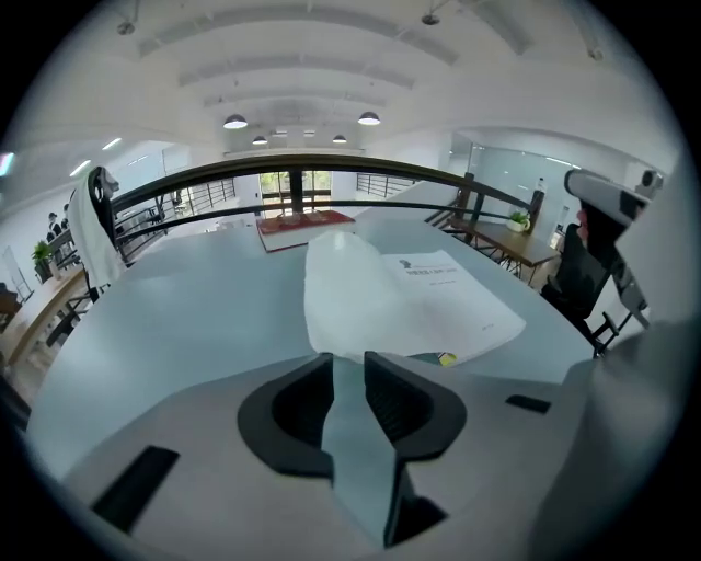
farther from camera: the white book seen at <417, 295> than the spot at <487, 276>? No
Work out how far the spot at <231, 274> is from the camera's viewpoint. It's 32.2 cm away.
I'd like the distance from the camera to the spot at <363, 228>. It's about 57.6 cm away.
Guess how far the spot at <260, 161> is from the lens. It's about 57.3 cm away.
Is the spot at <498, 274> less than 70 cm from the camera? Yes
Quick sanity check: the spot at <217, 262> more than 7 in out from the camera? Yes
